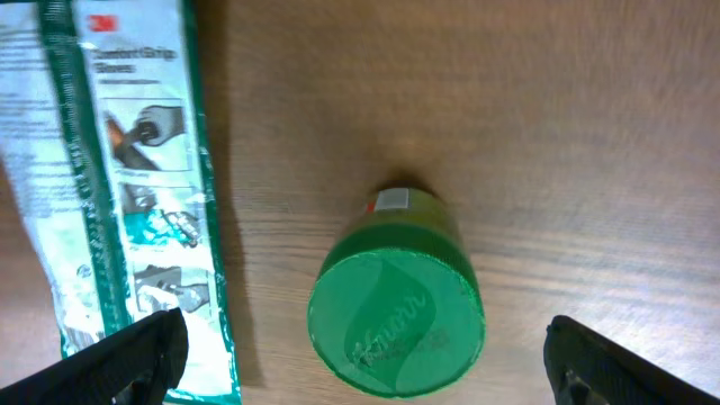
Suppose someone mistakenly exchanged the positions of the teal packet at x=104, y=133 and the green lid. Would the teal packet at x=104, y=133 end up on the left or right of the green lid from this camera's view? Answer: right
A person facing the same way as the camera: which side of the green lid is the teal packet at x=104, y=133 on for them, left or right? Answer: left
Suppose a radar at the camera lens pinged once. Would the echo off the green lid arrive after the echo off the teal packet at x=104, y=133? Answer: no
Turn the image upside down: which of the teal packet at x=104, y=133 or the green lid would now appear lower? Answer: the teal packet
